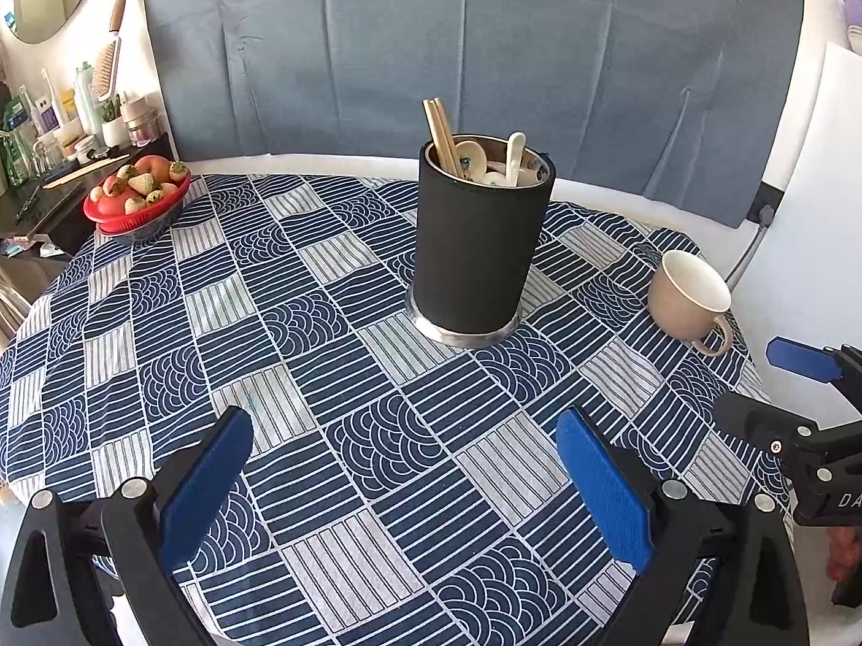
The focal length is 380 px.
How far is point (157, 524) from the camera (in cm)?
5.7
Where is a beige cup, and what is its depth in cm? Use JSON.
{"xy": [681, 303], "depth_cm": 31.0}
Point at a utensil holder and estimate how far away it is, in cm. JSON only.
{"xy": [477, 234], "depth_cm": 26.4}
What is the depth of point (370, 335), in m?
0.354
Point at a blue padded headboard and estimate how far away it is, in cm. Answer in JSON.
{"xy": [626, 35], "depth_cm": 36.8}
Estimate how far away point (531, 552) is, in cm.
21.4
